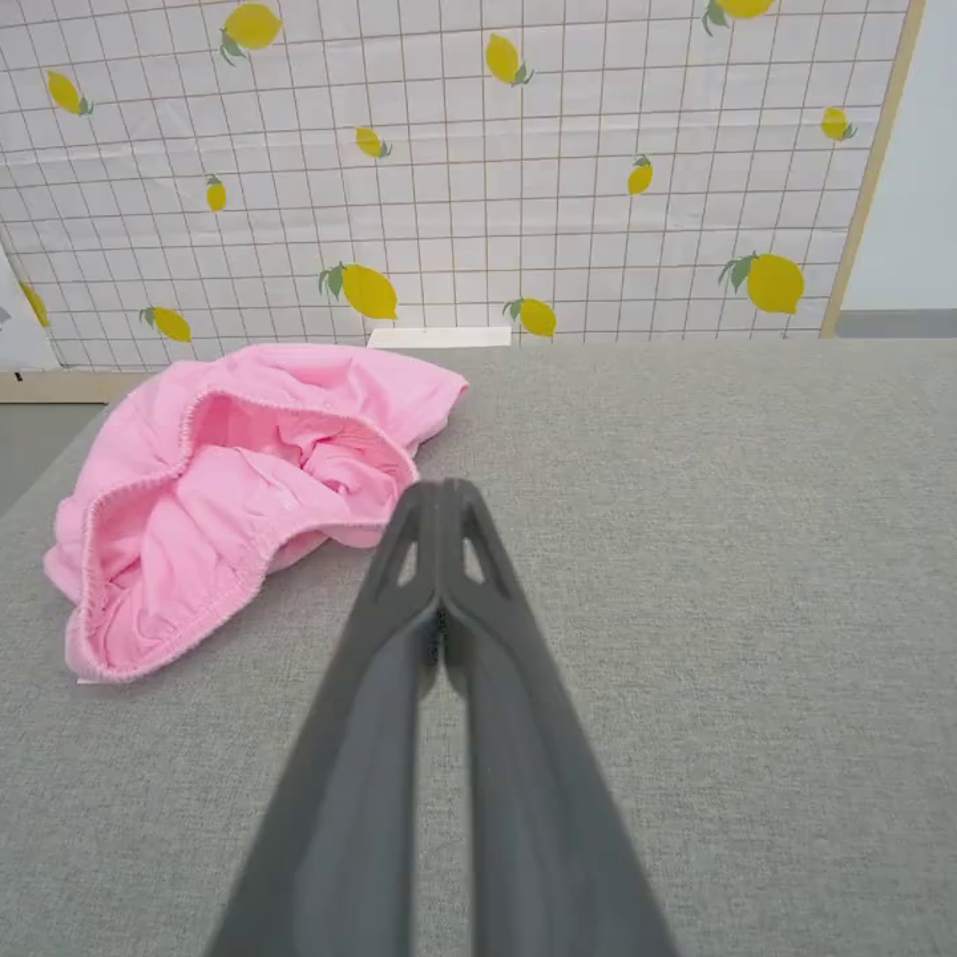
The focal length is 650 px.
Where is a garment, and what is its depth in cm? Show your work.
Position in the image: (249, 460)
Opposite edges: (52, 582), (430, 364)
Size in pixels = √((430 − 52)² + (582 − 364)²) = 436 px
Physical size ≈ 21.5 cm
Distance from the camera = focal length × physical size ÷ size in pixels = 650 × 21.5 ÷ 436 = 32.1 cm
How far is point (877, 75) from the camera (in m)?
0.742
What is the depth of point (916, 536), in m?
0.282
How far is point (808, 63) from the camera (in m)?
0.746
